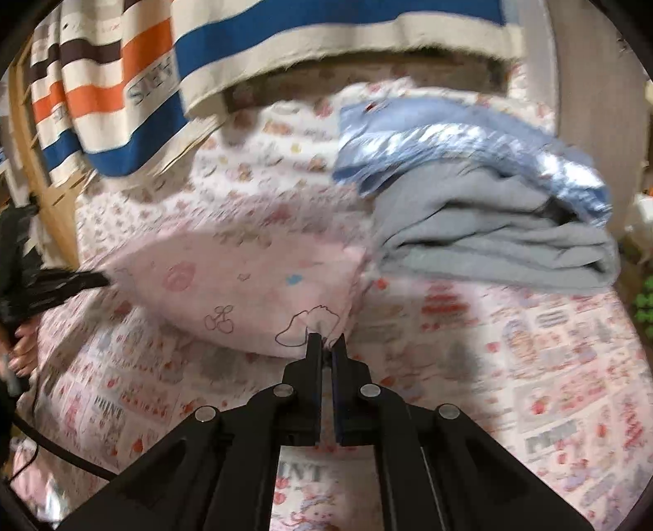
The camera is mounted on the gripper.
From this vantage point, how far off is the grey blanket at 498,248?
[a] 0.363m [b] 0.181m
[b] 0.181m

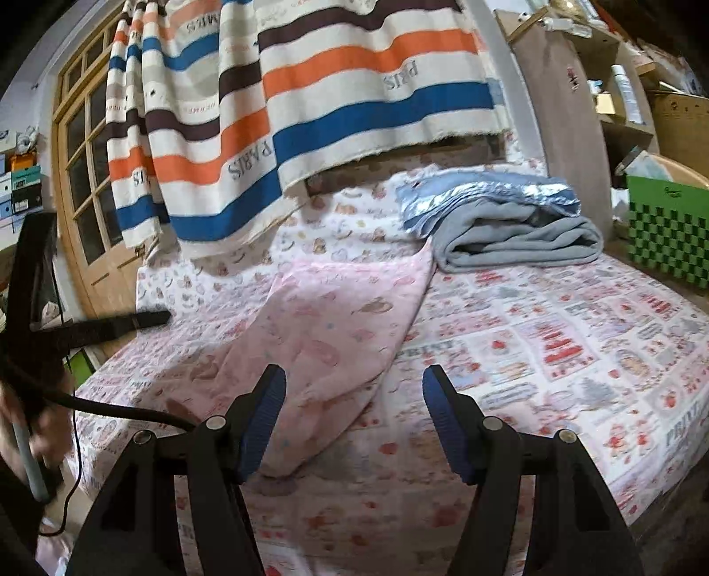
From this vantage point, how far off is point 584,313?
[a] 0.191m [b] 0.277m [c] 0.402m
[a] 0.191m

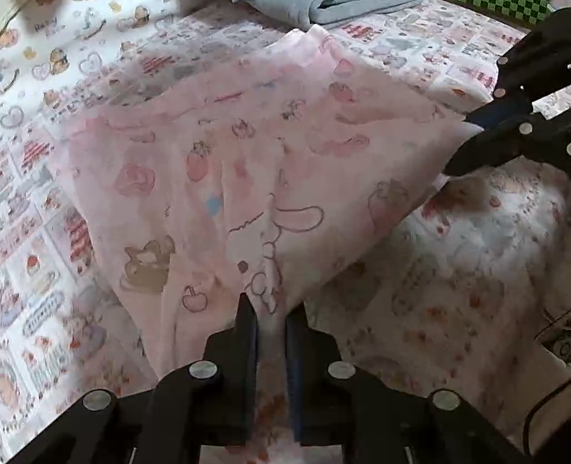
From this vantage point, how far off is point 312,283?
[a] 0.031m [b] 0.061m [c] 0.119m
[c] 0.119m

